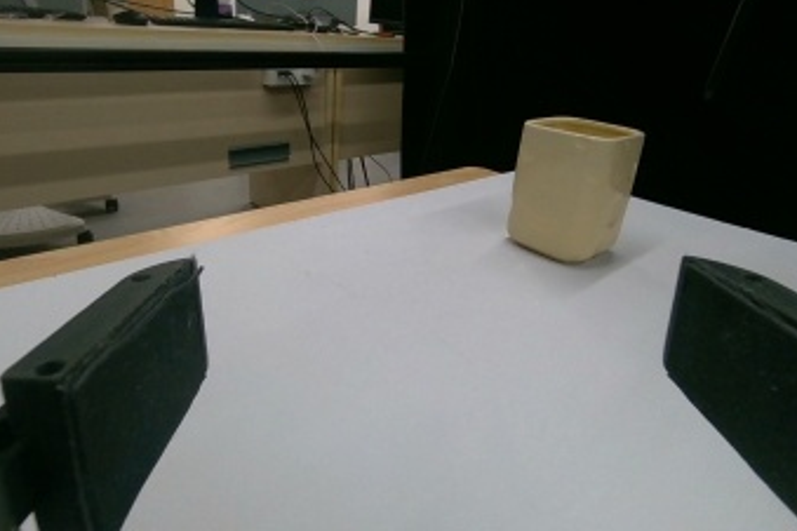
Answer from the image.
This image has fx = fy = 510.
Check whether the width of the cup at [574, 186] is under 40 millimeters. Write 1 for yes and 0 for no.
0
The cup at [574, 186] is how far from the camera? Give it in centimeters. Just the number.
40.5
